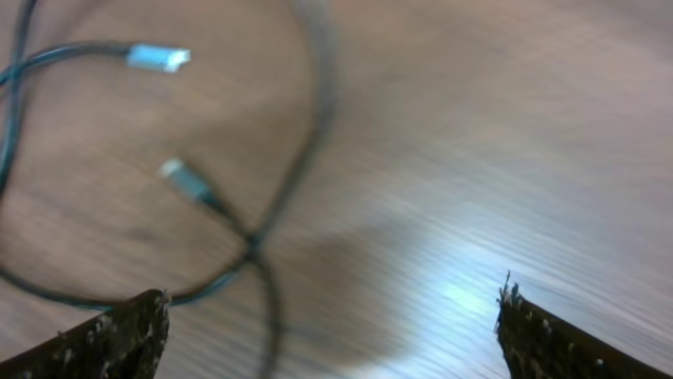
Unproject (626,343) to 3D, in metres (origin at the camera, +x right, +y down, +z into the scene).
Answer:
(0.154, 0.082, 0.181)

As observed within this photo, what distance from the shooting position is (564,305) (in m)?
0.184

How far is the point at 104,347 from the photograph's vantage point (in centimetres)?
7.0

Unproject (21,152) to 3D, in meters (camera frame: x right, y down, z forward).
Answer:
(-0.186, -0.022, 0.199)

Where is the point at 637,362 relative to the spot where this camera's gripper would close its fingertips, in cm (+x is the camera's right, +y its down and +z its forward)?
(5.5, -0.3, -3.4)

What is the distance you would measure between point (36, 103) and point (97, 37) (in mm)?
54

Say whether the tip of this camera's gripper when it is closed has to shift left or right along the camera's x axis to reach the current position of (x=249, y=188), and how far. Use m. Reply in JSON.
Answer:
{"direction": "left", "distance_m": 0.049}

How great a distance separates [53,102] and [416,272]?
23.6 cm

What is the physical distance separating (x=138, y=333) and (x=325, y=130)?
0.143 meters

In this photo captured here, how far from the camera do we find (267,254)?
0.190 metres

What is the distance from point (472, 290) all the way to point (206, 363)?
149 millimetres

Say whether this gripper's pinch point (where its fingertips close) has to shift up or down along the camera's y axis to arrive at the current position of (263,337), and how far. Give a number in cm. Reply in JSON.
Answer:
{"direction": "down", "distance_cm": 4.6}

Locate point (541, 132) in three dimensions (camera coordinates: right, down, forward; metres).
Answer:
(0.119, -0.034, 0.198)

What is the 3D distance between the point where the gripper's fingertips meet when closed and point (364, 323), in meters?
0.098

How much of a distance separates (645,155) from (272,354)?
0.239 m

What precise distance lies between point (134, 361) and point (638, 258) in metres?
0.241

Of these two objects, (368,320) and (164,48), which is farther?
(164,48)

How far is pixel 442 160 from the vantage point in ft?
0.644

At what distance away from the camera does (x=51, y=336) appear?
0.183 m

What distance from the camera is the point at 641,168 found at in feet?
0.639

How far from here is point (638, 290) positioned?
0.608ft

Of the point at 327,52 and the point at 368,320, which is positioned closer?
the point at 368,320

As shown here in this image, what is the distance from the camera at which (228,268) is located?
0.188 metres

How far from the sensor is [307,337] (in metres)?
0.183
